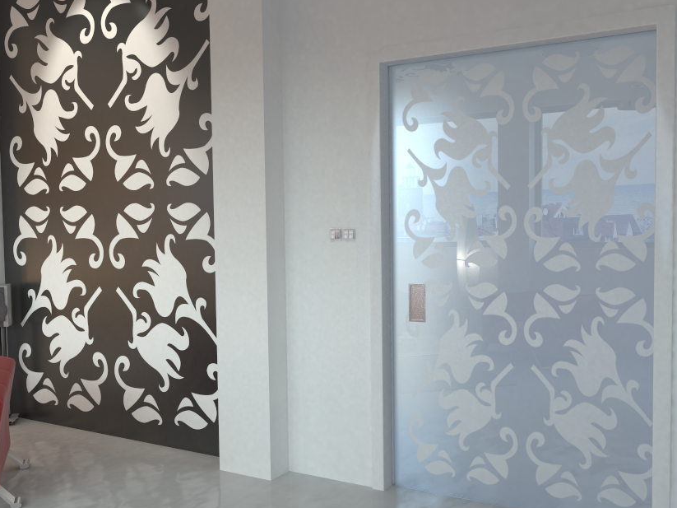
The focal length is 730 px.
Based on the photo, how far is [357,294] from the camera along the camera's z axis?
4.31 meters

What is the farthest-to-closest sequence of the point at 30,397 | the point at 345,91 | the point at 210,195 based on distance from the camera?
the point at 30,397 → the point at 210,195 → the point at 345,91

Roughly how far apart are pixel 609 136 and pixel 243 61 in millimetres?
2135

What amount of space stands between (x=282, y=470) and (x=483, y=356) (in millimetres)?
1490

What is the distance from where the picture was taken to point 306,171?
4.45m

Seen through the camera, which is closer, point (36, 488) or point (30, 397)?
point (36, 488)

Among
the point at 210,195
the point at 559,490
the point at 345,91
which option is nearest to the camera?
the point at 559,490

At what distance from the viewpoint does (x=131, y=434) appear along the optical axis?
209 inches

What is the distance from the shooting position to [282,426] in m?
4.55

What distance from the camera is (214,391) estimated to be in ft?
16.1

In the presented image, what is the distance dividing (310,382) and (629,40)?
2.59 meters

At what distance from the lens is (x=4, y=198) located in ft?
19.4

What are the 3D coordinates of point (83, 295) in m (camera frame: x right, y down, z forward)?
(-1.94, 0.31, 5.50)

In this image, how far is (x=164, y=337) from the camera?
16.7ft

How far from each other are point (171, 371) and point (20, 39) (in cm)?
292

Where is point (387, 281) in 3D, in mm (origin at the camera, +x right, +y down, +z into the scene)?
(283, 164, 4268)

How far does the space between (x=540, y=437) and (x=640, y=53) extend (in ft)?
6.59

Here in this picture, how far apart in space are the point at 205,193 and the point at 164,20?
4.02 ft

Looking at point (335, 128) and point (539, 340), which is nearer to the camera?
point (539, 340)

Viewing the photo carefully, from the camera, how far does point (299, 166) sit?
447cm

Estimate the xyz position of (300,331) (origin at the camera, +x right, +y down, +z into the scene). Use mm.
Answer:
(-236, 481, 4527)

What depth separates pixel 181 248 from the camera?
499 cm

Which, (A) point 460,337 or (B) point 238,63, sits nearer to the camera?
(A) point 460,337
